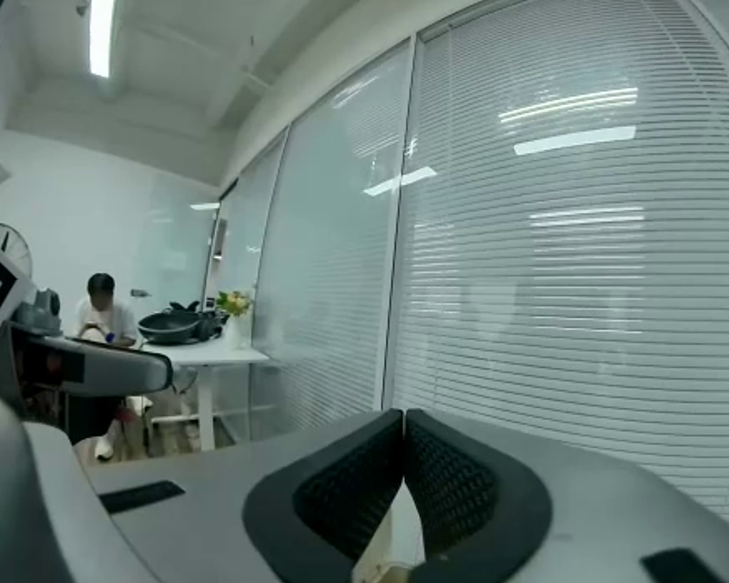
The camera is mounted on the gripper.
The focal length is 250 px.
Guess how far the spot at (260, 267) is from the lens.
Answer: 146 centimeters
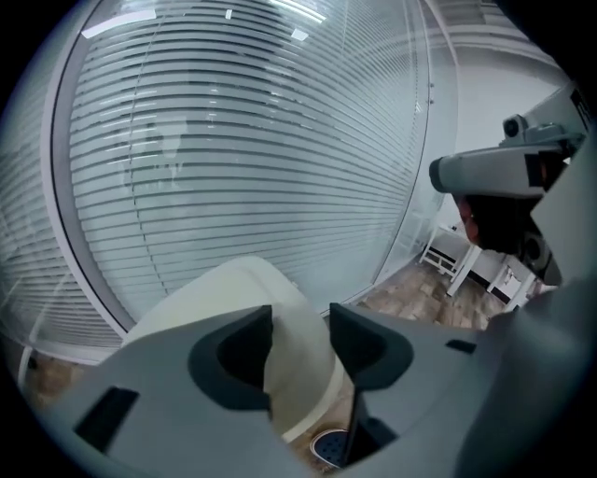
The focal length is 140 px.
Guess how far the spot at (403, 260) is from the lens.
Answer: 105 centimeters
